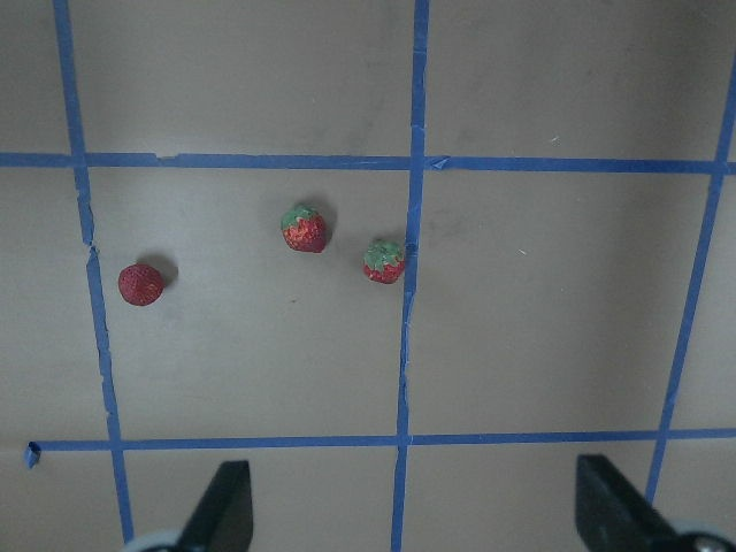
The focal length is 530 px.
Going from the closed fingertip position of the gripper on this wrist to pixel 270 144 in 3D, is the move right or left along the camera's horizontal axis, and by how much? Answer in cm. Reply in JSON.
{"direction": "left", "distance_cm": 8.3}

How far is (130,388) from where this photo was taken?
433 mm

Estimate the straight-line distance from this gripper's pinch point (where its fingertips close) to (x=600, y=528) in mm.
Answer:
54

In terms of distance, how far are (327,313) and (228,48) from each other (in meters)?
0.204

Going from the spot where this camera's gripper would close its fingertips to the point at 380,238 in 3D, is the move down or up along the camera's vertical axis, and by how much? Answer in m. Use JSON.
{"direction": "up", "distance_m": 0.088}

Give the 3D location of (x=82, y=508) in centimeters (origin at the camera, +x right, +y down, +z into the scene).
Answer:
(-25.1, 20.2, 46.5)

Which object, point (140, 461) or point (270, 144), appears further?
point (140, 461)

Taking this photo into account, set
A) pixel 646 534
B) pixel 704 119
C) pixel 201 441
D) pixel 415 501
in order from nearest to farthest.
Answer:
pixel 646 534, pixel 704 119, pixel 201 441, pixel 415 501

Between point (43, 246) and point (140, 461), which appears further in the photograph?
point (140, 461)

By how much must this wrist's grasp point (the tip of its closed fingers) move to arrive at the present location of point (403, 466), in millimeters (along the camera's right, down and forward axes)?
(17, 108, 310)

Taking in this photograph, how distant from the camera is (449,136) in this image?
0.388 meters

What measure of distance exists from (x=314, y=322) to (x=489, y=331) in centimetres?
14.2

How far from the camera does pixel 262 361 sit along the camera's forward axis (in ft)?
1.421

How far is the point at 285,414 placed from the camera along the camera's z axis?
17.66 inches

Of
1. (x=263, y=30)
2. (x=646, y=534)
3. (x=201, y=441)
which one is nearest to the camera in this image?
(x=646, y=534)

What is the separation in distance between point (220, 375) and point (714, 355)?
16.43 inches

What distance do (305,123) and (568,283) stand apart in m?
0.240

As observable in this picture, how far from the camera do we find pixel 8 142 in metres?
0.372

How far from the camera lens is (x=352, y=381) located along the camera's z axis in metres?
0.443

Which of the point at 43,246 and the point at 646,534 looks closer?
the point at 646,534

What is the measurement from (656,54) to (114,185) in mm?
400

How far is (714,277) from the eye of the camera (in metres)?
0.433

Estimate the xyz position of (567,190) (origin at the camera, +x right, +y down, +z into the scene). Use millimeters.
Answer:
(150, -66, 405)

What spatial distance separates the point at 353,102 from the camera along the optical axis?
0.378 metres

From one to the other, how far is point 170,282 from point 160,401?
10.4 cm

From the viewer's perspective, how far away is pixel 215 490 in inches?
5.03

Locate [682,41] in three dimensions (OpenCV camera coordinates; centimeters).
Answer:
(22.3, -16.8, 37.8)
